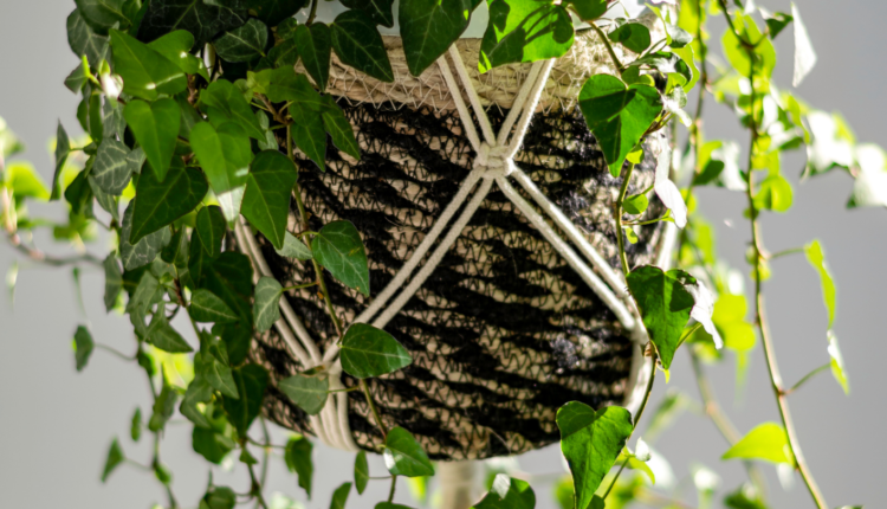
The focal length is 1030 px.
The real-world length of the green leaf at <662, 305> comes to approximately 4.1 centimetres.
Comparing the heart-shaped leaf at <155, 130> and the woven basket at <486, 279>, the smaller distance from the camera belongs to the heart-shaped leaf.
In camera coordinates, the green leaf at <662, 305> has a depth of 43.0 centimetres.
The true width of the woven basket at <486, 279> is 20.3 centimetres.
